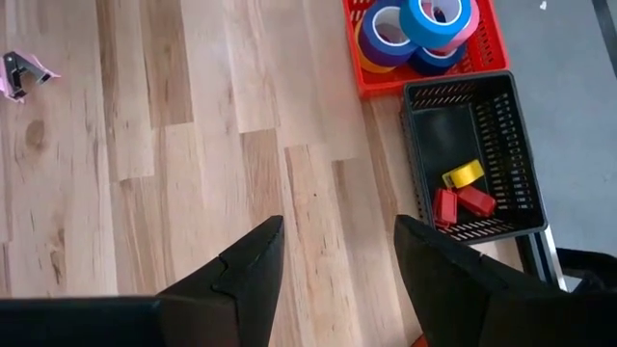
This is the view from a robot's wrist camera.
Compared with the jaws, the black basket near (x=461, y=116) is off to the right.
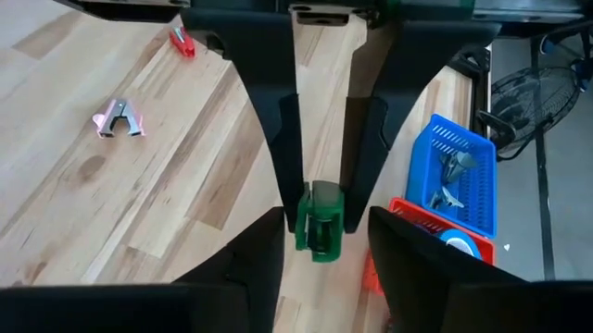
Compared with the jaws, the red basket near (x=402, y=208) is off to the right.
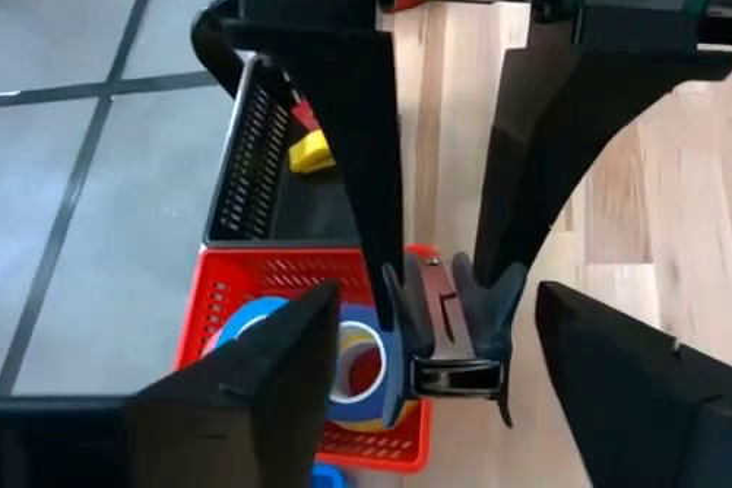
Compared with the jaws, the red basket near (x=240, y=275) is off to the left.
